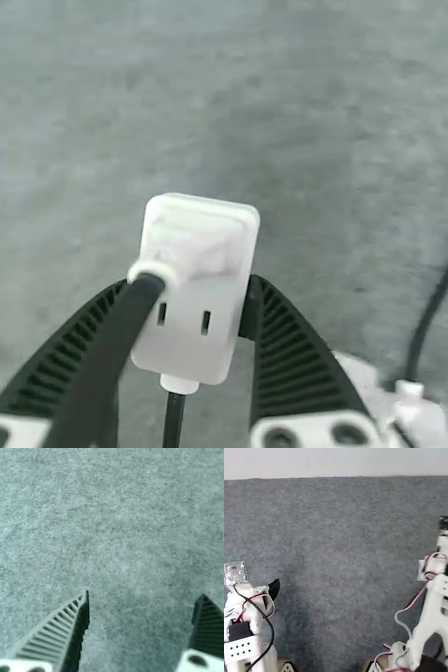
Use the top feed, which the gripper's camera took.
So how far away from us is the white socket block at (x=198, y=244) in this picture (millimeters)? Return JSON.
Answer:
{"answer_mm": 118}
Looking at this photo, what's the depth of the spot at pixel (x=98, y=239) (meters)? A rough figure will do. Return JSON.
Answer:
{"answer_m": 0.20}
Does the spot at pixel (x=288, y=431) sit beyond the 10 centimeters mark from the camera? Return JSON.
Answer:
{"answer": false}
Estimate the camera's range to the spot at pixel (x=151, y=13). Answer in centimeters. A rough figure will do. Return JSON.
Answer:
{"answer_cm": 20}
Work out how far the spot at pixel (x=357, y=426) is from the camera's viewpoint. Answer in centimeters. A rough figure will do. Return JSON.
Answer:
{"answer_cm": 8}
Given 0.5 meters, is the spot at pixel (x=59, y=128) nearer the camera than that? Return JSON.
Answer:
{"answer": true}
